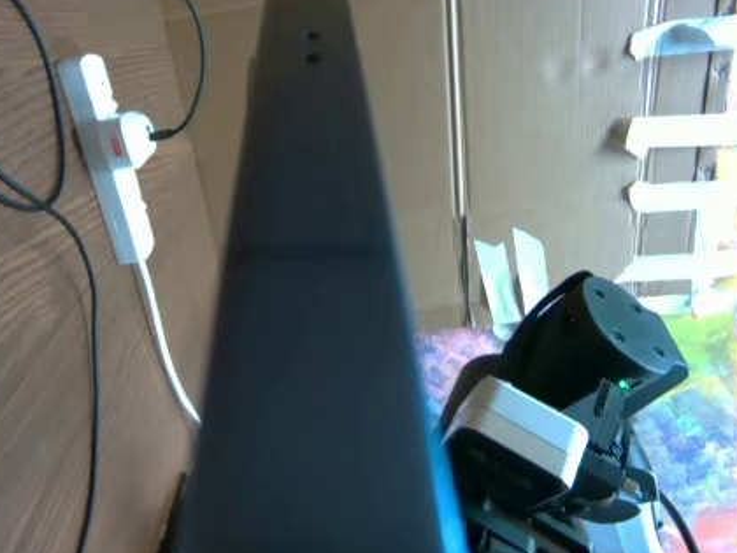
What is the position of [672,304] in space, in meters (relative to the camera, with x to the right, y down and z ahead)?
(0.574, 0.053, 1.137)

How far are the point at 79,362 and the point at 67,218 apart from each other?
0.418ft

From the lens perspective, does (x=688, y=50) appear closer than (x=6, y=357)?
No

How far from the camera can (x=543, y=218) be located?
1.03 m

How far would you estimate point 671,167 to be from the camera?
101.4 cm

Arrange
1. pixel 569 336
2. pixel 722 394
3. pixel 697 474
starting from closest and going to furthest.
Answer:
pixel 569 336 → pixel 722 394 → pixel 697 474

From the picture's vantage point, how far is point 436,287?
1075 millimetres

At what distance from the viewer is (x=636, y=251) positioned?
1080 millimetres

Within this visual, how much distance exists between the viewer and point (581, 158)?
993 mm

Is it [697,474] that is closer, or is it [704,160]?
[704,160]

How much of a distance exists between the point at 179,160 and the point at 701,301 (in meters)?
0.99

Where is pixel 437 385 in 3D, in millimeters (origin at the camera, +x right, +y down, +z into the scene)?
(136, 219, 1168)

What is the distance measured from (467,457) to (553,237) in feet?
2.90

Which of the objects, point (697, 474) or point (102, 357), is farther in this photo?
point (697, 474)

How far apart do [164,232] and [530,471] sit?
0.64 metres

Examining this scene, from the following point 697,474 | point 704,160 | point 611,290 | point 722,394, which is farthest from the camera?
point 697,474

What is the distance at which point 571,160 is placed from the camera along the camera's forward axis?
39.10 inches

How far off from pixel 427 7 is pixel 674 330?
774mm

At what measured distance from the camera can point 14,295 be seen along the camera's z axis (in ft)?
1.28

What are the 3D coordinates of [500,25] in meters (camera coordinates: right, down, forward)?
(0.201, -0.385, 0.893)

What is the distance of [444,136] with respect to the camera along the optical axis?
0.96 m

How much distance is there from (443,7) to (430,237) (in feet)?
1.23

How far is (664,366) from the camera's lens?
280 mm
